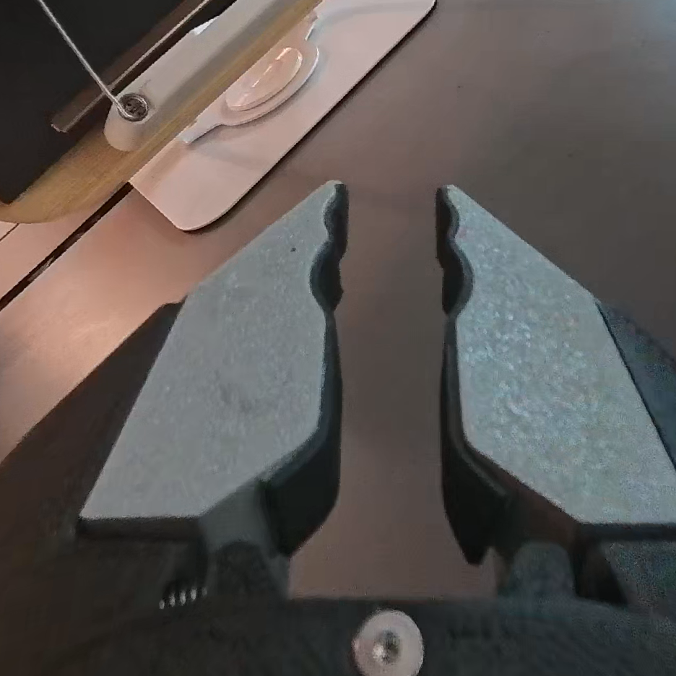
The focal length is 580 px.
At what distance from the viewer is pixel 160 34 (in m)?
0.241

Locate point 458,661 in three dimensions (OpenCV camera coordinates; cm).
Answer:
(1.1, 2.7, 5.4)

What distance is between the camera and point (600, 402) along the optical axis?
7.7 centimetres

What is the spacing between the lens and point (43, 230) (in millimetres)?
468

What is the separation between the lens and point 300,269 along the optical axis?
102 millimetres

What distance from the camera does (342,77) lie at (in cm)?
34.5

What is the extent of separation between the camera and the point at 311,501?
78 mm

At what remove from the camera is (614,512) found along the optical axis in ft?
0.217

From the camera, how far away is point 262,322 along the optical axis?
3.68 inches

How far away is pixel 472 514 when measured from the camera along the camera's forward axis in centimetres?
7.7

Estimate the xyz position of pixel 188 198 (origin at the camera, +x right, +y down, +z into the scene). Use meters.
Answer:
(-0.092, -0.089, 0.363)
